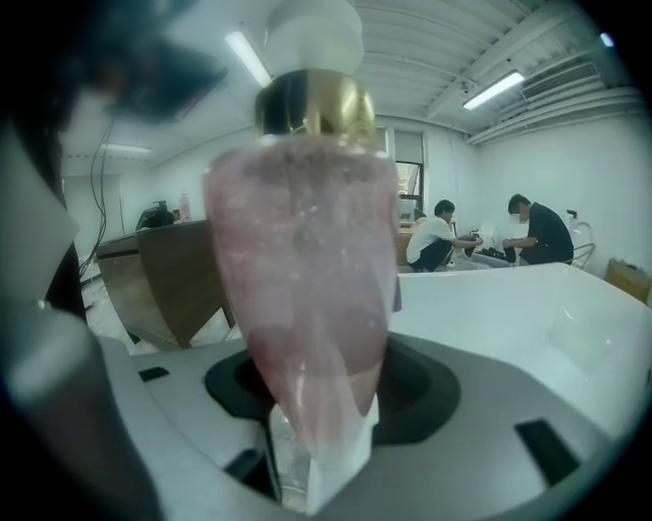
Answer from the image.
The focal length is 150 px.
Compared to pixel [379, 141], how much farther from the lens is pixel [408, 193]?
About 0.49 metres
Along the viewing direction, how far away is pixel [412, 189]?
About 3.19 metres
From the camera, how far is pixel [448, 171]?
About 2.62 metres
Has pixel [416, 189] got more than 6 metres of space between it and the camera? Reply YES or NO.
NO
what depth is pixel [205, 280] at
About 0.82 metres
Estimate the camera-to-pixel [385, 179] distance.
About 0.10 metres
